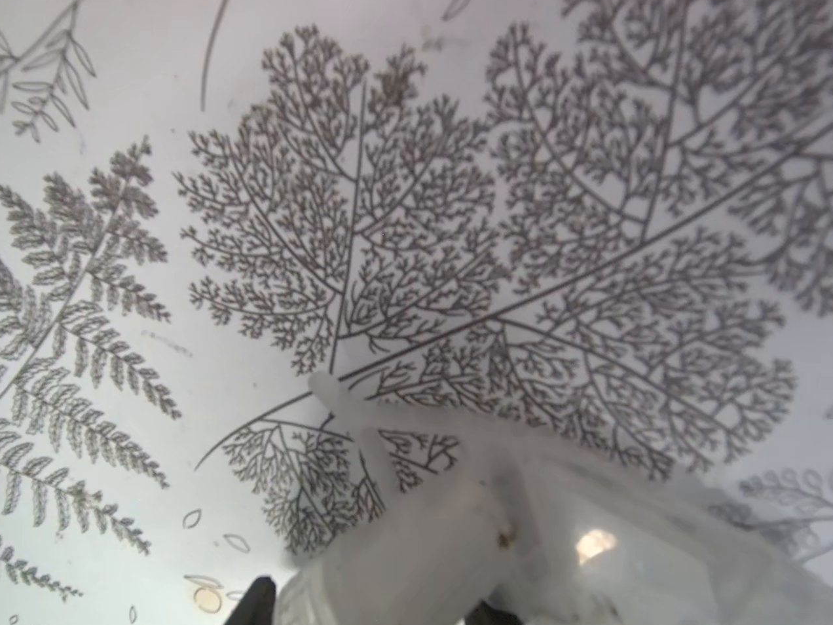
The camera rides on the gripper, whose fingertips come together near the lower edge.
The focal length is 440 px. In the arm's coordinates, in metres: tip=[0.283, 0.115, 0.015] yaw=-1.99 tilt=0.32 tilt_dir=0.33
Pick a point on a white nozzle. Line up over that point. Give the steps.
White nozzle: pixel (411, 567)
Where the gripper would land: (369, 601)
Offset right in the picture ≈ 0.010 m
Offset up in the picture ≈ 0.020 m
Picture right, in the arm's axes = (cos(yaw), sin(yaw)) = (cos(-1.99), sin(-1.99)) = (-0.407, -0.913)
Picture up, in the arm's axes = (-sin(yaw), cos(yaw)) = (0.913, -0.407)
Move = offset right * picture right + offset up * picture up = 0.010 * (-0.407, -0.913) + 0.020 * (0.913, -0.407) = (0.014, -0.017) m
Target = tip + move = (0.283, 0.115) + (0.014, -0.017) = (0.297, 0.098) m
Distance to move = sqrt(0.014^2 + (-0.017)^2) = 0.022 m
Lined up before the move (within 0.02 m)? 0.022 >= 0.02, so no
